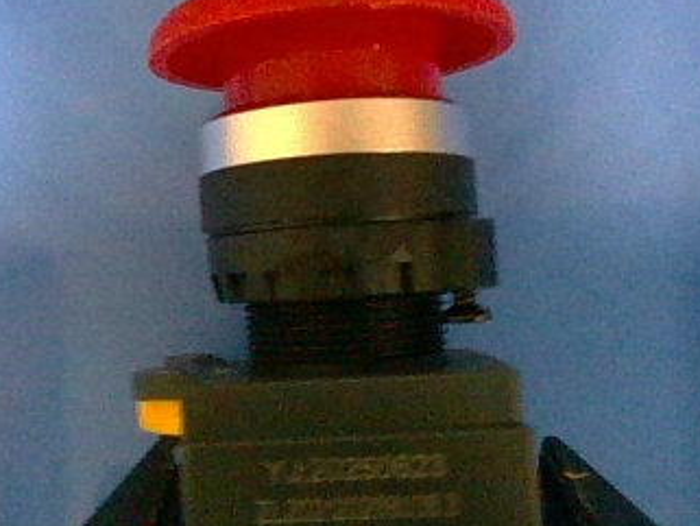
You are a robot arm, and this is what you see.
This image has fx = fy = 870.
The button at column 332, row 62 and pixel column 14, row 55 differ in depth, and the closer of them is the button at column 332, row 62.
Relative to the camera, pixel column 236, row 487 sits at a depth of 0.07 m.
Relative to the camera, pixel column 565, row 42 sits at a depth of 0.12 m.
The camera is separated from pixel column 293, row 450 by 0.08 m.
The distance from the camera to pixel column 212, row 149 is 0.08 m.
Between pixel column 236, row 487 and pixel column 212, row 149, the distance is 0.03 m.
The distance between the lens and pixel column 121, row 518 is 0.08 m.
